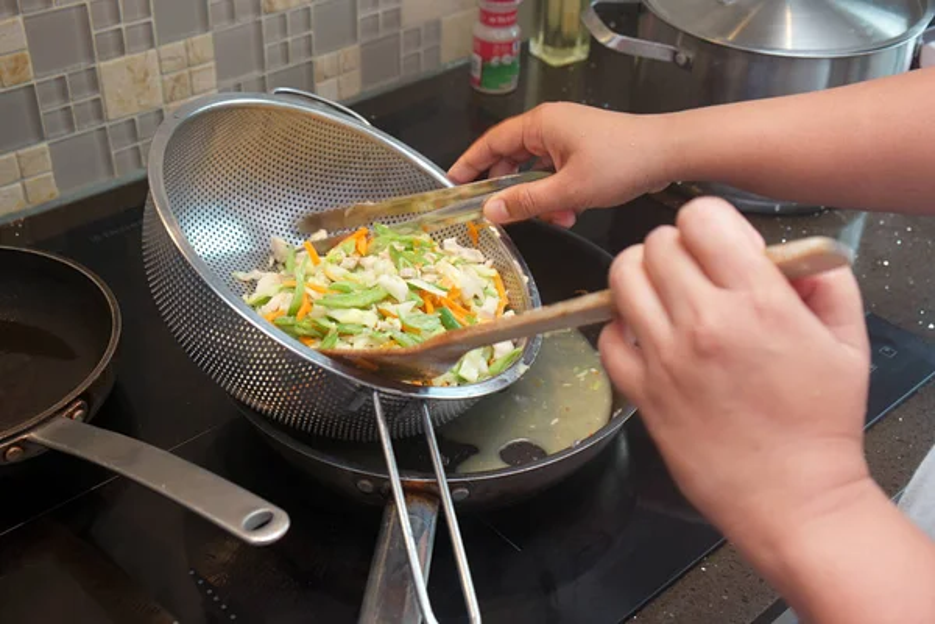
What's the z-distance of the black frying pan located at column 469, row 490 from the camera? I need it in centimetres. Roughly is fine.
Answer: Approximately 85 cm
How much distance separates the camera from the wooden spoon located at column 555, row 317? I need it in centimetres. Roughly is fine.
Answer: Approximately 71 cm
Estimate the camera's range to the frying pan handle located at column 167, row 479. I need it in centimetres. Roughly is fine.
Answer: Approximately 81 cm
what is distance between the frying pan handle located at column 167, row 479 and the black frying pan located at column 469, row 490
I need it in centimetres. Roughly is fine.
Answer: Approximately 17 cm
